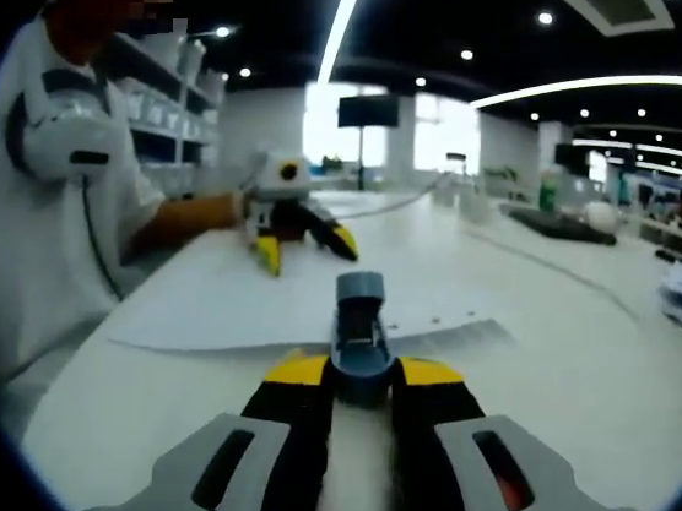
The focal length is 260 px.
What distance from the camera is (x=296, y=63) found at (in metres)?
3.196

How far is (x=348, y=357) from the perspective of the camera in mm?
112

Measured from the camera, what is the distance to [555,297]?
0.189 m

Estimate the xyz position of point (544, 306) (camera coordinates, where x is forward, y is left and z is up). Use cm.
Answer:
(17.7, -17.9, -4.9)

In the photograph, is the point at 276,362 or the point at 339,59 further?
the point at 339,59

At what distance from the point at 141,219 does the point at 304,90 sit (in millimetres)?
4627

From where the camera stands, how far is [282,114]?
4055mm

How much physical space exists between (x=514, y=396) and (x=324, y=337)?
0.120 m

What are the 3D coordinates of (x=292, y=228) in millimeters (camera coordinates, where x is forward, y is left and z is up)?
(364, 69, 38)

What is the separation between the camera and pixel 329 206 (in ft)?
2.294

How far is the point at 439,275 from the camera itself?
0.848 feet

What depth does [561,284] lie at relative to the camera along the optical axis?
0.697 feet

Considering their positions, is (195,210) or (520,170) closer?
(195,210)

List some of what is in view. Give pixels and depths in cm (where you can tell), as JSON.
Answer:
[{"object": "paper", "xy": [282, 297], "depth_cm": 21.4}, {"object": "white bench", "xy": [541, 359], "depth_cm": 11.8}, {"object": "white shirt", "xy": [38, 237]}, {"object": "blue-grey punch", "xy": [358, 335], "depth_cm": 12.0}]

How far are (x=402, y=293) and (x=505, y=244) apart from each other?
26.2 centimetres

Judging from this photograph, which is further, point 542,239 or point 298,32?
point 298,32

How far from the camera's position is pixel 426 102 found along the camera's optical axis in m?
4.153

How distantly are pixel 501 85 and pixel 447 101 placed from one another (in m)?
1.179
